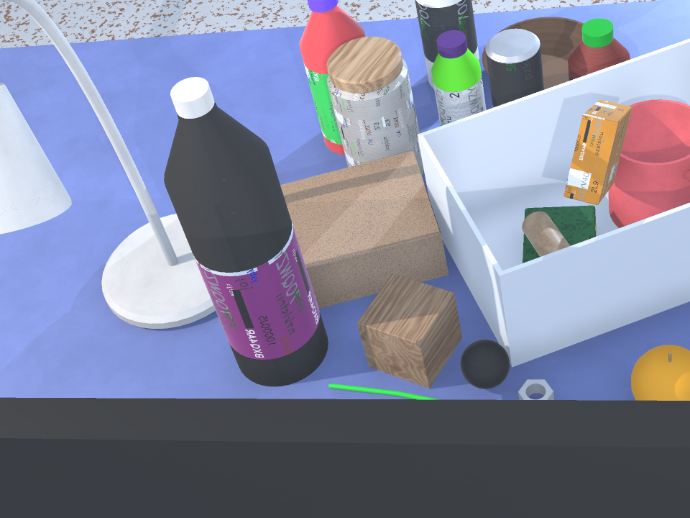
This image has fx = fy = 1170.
<question>In the actual world, the ball at (485, 364) is how far from the point at (341, 239)? Use inches.</question>
<answer>about 7.7 inches</answer>
<question>How far away from the viewer does the ball at (485, 364) sit? Use inches.</question>
<answer>about 39.1 inches</answer>
<question>Compare the depth of the bottle at (243, 240) and the jar at (373, 101); which is closer to the camera?</question>
<answer>the bottle</answer>
